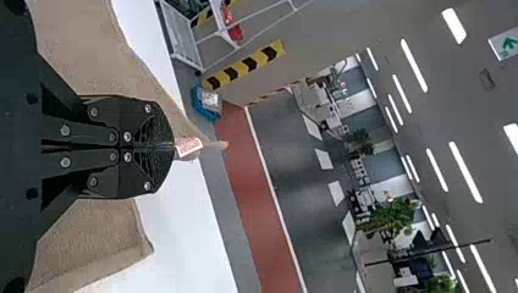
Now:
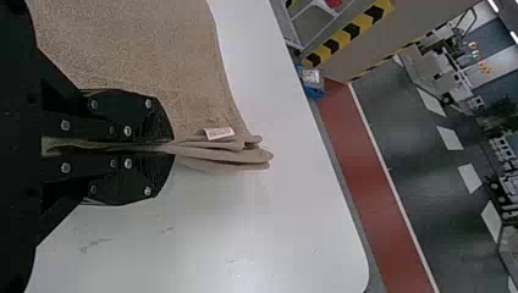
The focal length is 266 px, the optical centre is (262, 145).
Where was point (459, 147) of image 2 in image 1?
[330, 166]
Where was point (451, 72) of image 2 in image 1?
[327, 104]
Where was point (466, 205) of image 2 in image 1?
[331, 216]
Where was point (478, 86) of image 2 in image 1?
[345, 116]
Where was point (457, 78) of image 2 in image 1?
[331, 109]
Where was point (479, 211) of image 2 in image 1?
[341, 220]
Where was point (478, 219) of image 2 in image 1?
[340, 226]
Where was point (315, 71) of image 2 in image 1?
[214, 95]
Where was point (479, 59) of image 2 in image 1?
[347, 95]
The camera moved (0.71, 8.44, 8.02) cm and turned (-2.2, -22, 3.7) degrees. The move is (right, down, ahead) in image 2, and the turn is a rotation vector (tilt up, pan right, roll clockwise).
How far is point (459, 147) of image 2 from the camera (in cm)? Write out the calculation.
Match in image 1: (330, 166)
Lens distortion: small
With the camera's turn undone = (330, 166) rotated by (2.2, 22, -3.7) degrees = (459, 150)
Disparity in y = 150 - 147 = 3 px, too small to triangulate
Depth by eye: about 624.5 cm
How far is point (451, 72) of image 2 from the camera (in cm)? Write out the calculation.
Match in image 1: (327, 104)
Lens distortion: small
With the camera's turn undone = (327, 104) rotated by (2.2, 22, -3.7) degrees = (450, 76)
Disparity in y = 76 - 72 = 4 px, too small to triangulate
Depth by eye: about 665.3 cm
